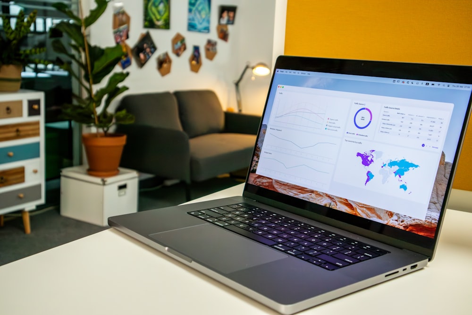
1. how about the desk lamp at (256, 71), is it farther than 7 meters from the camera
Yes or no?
no
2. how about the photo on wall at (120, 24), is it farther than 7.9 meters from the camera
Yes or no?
no
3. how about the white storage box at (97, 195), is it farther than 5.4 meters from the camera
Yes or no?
no
